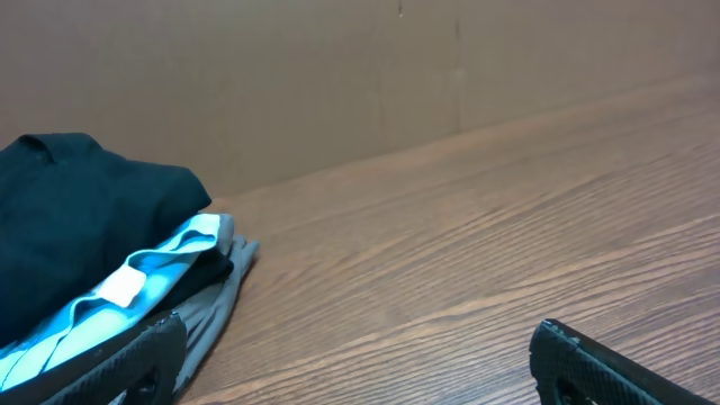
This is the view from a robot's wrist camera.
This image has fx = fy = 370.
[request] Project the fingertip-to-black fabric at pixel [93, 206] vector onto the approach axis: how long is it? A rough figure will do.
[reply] approx. 176 millimetres
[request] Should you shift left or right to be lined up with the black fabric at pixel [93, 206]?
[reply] left
